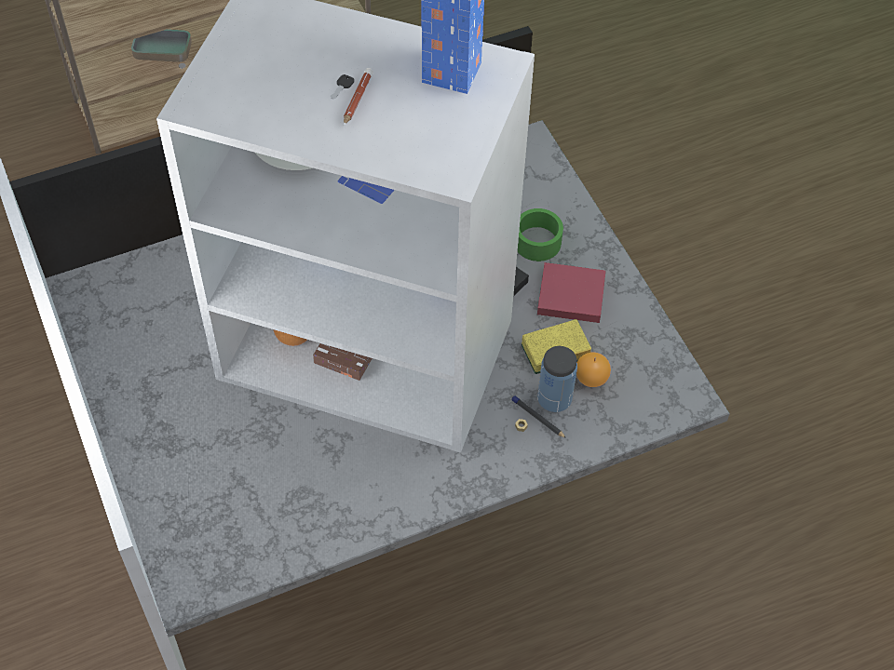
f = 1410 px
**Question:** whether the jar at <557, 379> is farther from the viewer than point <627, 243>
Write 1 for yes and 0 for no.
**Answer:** 0

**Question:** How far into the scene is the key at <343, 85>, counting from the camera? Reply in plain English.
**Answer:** I'd estimate 2.04 m.

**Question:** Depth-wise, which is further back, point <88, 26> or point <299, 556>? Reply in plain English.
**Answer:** Point <88, 26>, I'd say.

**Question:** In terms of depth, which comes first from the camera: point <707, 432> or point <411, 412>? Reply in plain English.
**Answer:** I'd say point <411, 412>.

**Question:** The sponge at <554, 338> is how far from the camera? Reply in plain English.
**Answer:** It's 2.59 m away.

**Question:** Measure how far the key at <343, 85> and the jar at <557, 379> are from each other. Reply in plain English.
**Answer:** Close to 0.69 m.

